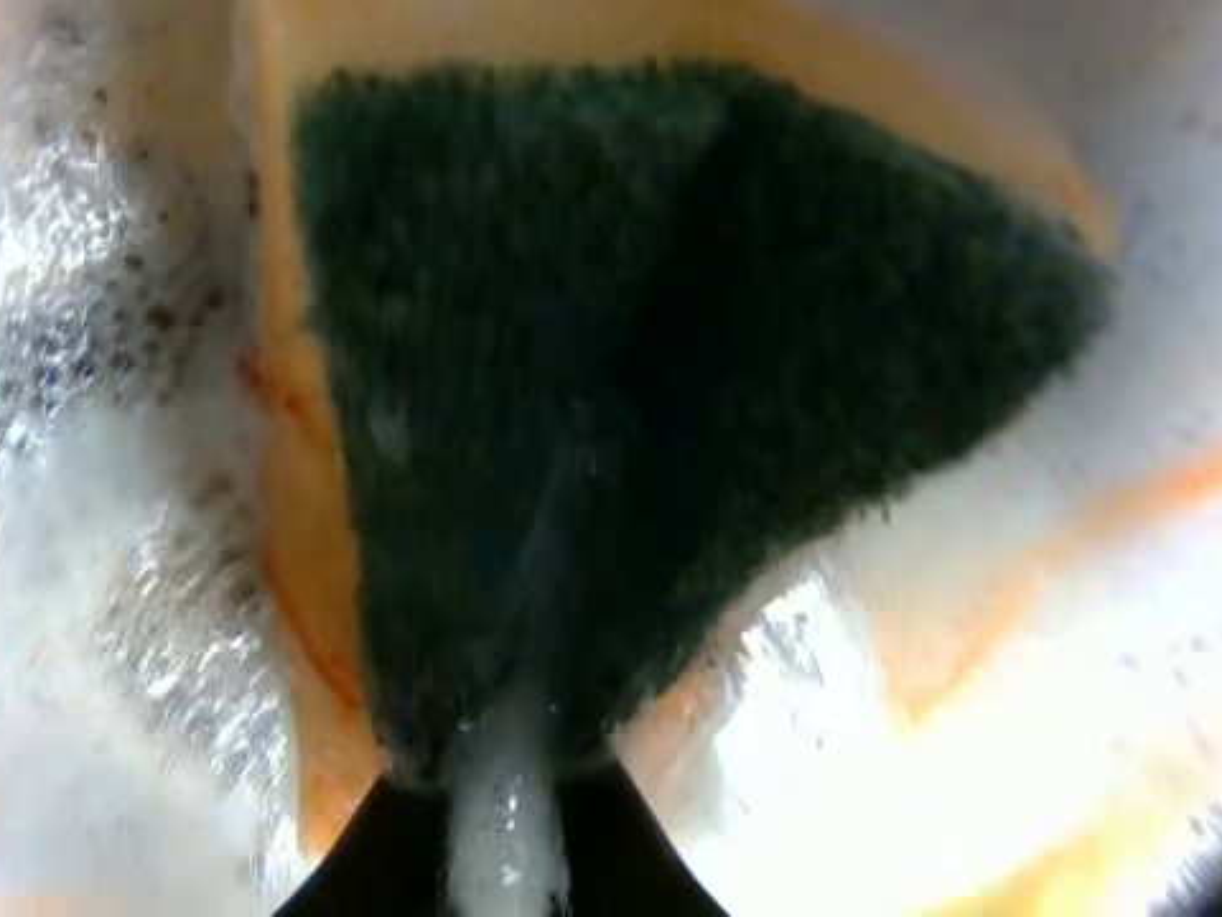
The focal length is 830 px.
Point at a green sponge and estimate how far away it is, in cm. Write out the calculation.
Position in the image: (688, 314)
Edges: (338, 434), (1099, 324)
Apparent size = √((1099 − 338)² + (434 − 324)²) = 769 px
Real size ≈ 7.5 cm
Depth = focal length × real size ÷ apparent size = 830 × 7.5 ÷ 769 = 8.1 cm
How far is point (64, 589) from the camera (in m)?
0.090
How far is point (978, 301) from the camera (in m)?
0.079
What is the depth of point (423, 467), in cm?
8.3
